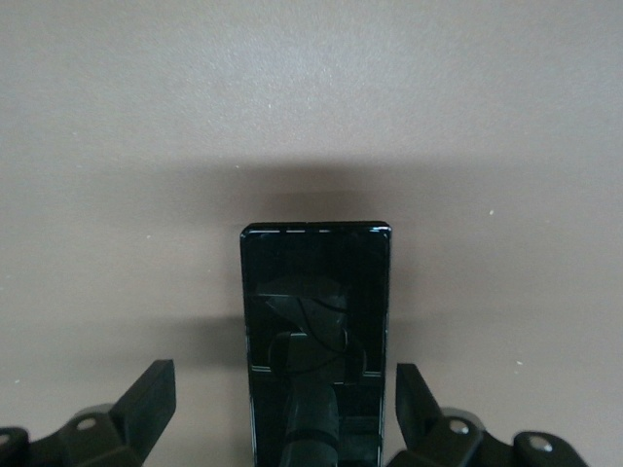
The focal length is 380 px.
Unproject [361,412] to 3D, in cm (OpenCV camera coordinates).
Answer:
(2.5, 9.1, 19.3)

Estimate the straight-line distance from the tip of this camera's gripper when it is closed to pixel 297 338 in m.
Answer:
0.02

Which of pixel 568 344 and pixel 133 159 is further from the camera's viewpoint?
pixel 568 344

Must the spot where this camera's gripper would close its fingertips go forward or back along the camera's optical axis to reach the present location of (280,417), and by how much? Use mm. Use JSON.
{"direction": "forward", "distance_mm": 31}

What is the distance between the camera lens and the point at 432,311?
196mm

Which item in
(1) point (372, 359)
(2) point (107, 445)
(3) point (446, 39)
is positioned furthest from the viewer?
(1) point (372, 359)

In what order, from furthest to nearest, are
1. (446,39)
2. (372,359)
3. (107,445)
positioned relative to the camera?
(372,359), (446,39), (107,445)

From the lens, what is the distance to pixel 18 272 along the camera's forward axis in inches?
7.48

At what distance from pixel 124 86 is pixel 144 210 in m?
0.06

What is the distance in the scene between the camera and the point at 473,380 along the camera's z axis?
0.676 feet

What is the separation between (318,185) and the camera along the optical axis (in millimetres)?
180

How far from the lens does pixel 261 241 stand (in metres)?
0.17

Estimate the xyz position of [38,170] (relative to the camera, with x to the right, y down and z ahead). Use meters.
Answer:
(-0.131, -0.031, 0.177)

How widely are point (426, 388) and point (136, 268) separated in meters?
0.15

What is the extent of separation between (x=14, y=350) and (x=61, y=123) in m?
0.13

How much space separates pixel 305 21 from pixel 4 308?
0.682 feet

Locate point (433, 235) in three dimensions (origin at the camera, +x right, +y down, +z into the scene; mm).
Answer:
(59, 0, 185)

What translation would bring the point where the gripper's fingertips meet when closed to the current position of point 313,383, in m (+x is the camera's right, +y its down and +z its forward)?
(0.011, 0.015, 0.025)

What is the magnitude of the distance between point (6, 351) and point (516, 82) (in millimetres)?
291

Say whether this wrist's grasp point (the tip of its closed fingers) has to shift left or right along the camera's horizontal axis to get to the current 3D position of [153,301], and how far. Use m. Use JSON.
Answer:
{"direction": "left", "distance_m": 0.072}

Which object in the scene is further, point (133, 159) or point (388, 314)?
point (388, 314)

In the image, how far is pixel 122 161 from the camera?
6.94 inches

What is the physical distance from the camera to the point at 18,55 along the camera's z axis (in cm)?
16.5

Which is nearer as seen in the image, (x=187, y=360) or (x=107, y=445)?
(x=107, y=445)

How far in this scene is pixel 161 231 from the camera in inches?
7.28

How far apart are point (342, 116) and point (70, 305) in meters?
0.17

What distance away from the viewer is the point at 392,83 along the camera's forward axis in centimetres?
16.8
